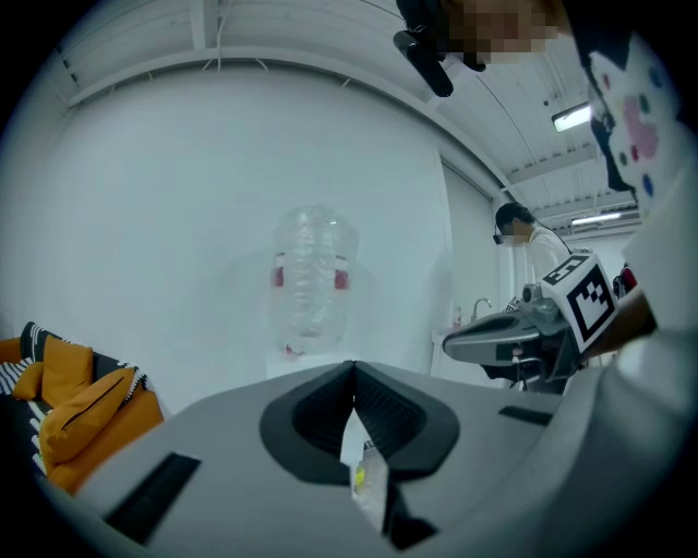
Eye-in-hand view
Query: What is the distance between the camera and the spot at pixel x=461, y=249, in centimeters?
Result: 144.0 cm
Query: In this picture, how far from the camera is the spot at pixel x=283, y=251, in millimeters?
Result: 447 mm
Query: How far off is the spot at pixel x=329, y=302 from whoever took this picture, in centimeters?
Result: 46.4 cm
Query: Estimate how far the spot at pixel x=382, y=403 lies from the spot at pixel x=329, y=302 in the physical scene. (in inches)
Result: 15.6 in
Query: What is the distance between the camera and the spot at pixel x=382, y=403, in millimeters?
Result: 73 mm
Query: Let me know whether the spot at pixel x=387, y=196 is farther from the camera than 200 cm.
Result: no
